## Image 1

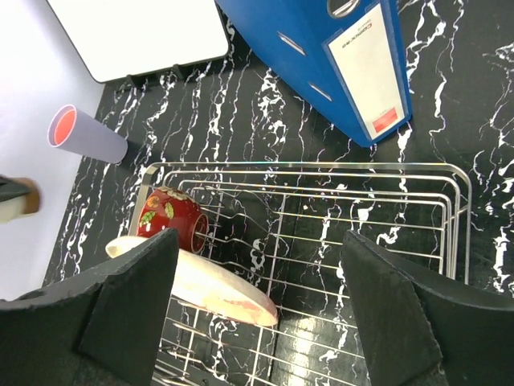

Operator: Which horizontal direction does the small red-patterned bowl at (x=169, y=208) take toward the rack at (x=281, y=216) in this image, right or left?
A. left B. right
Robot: B
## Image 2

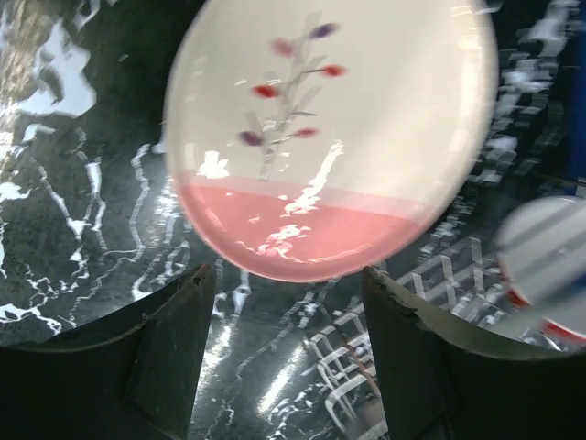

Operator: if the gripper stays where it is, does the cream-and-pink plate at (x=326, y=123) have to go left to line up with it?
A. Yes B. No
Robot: A
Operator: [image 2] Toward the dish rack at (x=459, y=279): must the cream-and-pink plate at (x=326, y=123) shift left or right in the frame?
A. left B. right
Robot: B
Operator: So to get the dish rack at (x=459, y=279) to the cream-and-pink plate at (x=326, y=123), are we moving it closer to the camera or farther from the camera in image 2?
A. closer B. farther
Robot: A
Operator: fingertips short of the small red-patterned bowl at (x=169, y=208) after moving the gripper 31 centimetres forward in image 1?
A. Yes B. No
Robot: B
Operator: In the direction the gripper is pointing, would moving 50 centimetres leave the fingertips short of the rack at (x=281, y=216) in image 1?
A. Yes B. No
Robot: B
